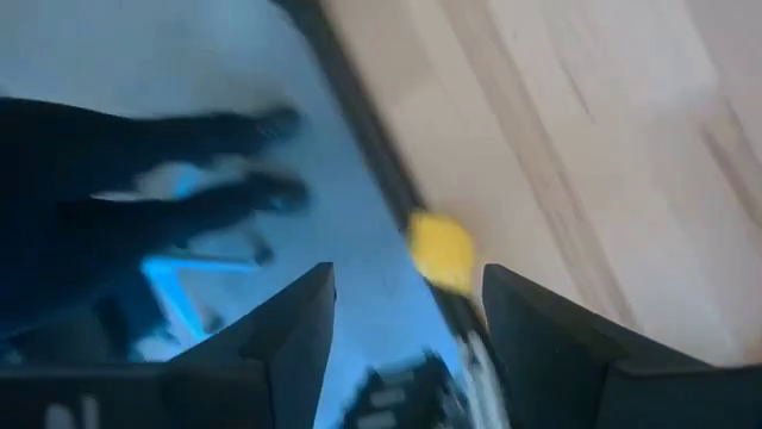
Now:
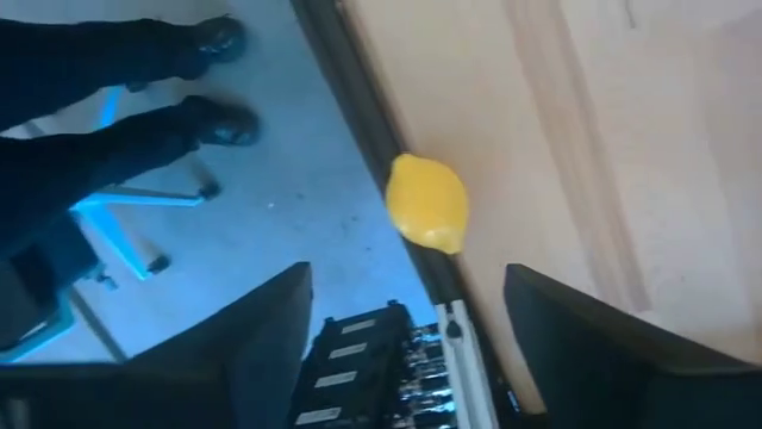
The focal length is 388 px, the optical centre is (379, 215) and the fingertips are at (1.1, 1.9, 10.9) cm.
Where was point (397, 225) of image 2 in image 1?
[418, 267]
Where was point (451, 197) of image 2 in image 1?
[459, 243]
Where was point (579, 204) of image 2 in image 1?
[569, 253]
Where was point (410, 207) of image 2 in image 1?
[427, 253]
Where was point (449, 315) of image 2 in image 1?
[467, 345]
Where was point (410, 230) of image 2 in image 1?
[428, 270]
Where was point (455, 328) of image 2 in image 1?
[472, 356]
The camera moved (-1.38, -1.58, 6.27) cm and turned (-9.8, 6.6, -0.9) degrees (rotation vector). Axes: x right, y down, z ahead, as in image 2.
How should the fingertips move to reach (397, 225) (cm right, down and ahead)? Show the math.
In image 1: (418, 267)
Lens distortion: small
With the camera's turn undone = (418, 267) rotated by (9.8, -6.6, 0.9) degrees = (373, 200)
Shift in y = 200 - 225 = -25 px
Pixels from centre = 200 - 215 = -15 px
Depth = (focal length × move down - pixels from centre × move ahead) / shift = (388 × (-1.58) - (-15) × 6.27) / (-25) = (-613.04 - (-94.05)) / (-25) = -518.99 / (-25) = 20.8 cm
Right of the camera = (x - centre x) × depth / focal length = (397 - 379) × 20.8 / 388 = 1.0 cm
Down from the camera = (y - centre y) × depth / focal length = (225 - 215) × 20.8 / 388 = 0.5 cm
From the fingertips = (right, down, depth) - fingertips = (1.0, 0.5, 20.8) - (1.1, 1.9, 10.9) = (-0.1, -1.4, 9.9) cm
Between the fingers? no
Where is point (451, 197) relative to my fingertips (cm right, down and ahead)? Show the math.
In image 1: (459, 243)
Lens distortion: small
With the camera's turn undone = (459, 243) rotated by (9.8, -6.6, 0.9) degrees = (413, 177)
Shift in x = 413 - 451 = -38 px
Pixels from centre = 413 - 379 = 34 px
Depth = (focal length × move right - pixels from centre × move ahead) / shift = (388 × (-1.38) - 34 × 6.27) / (-38) = (-535.44 - 213.18) / (-38) = -748.62 / (-38) = 19.7 cm
Right of the camera = (x - centre x) × depth / focal length = (451 - 379) × 19.7 / 388 = 3.7 cm
Down from the camera = (y - centre y) × depth / focal length = (197 - 215) × 19.7 / 388 = -0.9 cm
From the fingertips = (right, down, depth) - fingertips = (3.7, -0.9, 19.7) - (1.1, 1.9, 10.9) = (2.6, -2.8, 8.8) cm
Between the fingers? no
